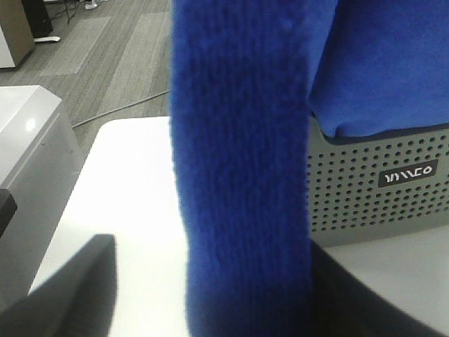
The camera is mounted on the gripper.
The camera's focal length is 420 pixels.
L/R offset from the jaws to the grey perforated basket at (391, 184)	right 193 mm
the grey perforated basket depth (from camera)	406 mm
